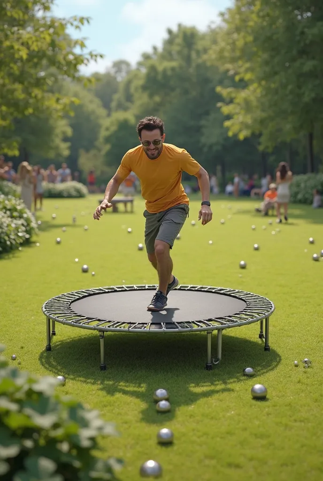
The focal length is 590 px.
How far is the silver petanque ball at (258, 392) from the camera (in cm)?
475.4
